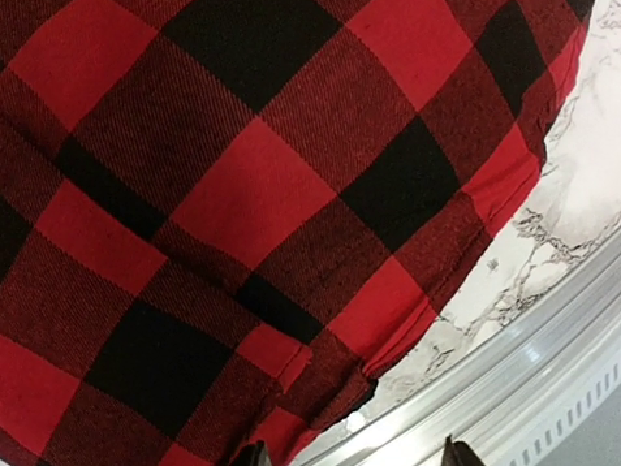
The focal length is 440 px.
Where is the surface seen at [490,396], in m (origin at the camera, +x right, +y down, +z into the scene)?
(0.096, 0.089, 0.212)

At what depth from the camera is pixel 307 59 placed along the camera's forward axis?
0.127 meters

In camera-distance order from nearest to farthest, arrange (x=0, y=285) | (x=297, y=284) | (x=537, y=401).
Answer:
(x=0, y=285), (x=297, y=284), (x=537, y=401)

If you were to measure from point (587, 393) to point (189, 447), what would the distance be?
255 mm

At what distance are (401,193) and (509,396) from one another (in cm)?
14.4

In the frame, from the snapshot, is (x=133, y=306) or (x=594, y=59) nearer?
(x=133, y=306)

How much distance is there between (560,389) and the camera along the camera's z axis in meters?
0.231

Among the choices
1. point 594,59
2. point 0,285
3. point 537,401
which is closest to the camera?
point 0,285

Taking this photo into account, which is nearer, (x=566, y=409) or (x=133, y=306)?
(x=133, y=306)

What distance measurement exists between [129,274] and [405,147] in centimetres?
10.0

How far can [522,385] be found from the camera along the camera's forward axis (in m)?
0.218

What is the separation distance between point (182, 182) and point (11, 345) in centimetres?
8.0

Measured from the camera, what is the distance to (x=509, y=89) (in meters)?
0.162

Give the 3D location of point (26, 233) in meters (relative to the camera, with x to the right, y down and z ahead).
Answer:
(-0.086, 0.000, 0.115)

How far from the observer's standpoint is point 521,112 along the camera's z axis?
168mm

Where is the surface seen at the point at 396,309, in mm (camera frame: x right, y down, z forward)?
(35, 31, 177)

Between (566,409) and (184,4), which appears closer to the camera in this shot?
(184,4)

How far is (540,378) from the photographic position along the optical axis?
0.222 meters

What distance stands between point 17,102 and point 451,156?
0.503ft

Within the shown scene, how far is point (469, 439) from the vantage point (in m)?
0.213

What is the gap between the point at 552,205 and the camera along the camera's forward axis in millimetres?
198

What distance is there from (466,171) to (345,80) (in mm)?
64

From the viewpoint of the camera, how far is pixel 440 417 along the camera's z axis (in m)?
0.204
